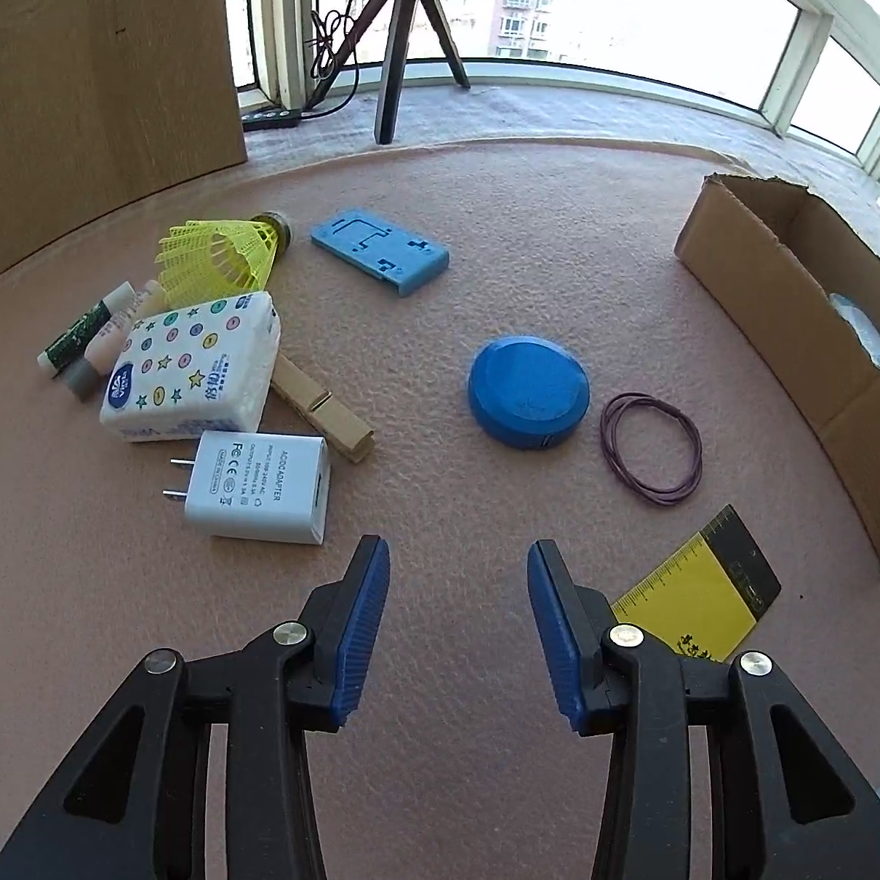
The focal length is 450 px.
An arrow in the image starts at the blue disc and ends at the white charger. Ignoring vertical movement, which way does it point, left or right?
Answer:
left
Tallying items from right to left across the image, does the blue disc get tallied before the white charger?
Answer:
yes
